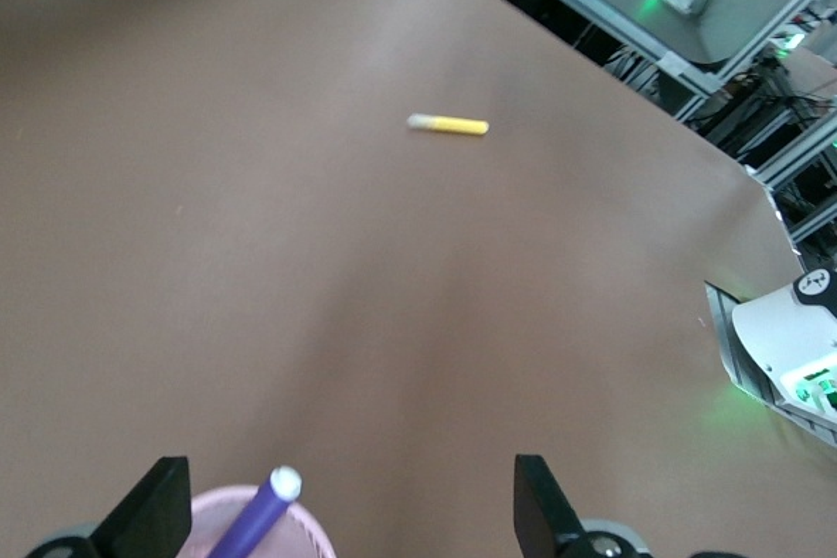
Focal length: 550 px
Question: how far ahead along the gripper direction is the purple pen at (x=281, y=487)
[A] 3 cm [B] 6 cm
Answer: [B] 6 cm

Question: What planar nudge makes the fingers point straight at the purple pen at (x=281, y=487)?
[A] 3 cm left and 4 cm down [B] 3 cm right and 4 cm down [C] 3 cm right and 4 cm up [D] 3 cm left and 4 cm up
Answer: [A] 3 cm left and 4 cm down

